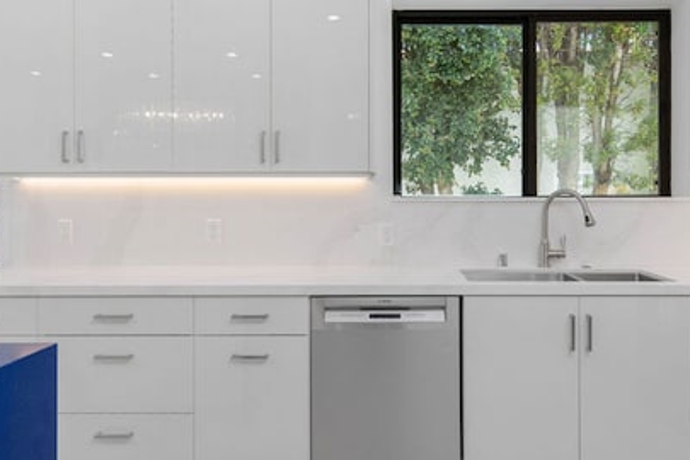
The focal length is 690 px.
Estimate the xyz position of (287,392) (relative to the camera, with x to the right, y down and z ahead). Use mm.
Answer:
(-227, 644, 2804)

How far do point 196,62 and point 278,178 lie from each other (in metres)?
0.66

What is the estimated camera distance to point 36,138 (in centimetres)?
311

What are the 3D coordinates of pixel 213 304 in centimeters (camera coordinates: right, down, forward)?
(-52, 29, 282)

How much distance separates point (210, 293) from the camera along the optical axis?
111 inches

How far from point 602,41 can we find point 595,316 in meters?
1.52

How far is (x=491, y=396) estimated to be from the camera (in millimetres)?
2756

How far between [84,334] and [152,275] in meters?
0.41

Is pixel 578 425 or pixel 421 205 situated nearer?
pixel 578 425

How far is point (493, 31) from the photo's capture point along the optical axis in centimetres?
346

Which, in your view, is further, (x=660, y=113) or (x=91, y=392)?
(x=660, y=113)

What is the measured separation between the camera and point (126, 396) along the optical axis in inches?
112

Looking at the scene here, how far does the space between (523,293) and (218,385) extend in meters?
1.27

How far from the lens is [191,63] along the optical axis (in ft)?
9.99

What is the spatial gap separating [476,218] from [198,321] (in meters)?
1.38

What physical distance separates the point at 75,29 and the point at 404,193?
1.68m

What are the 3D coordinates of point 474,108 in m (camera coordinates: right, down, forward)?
(0.66, -0.62, 3.47)

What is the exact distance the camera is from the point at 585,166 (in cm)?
343

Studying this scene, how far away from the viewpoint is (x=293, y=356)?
2799 mm

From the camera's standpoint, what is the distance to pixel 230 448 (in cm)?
283
